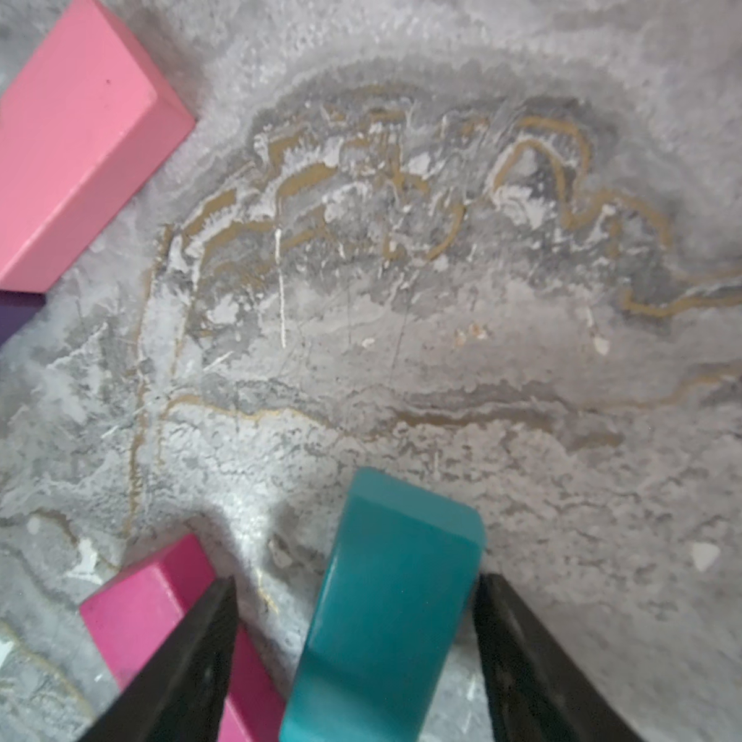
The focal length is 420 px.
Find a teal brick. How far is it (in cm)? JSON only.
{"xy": [405, 560], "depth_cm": 8.2}
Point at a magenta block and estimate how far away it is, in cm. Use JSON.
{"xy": [133, 611], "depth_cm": 9.9}
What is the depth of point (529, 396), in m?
0.092
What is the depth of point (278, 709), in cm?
10.8
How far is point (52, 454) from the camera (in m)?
0.119
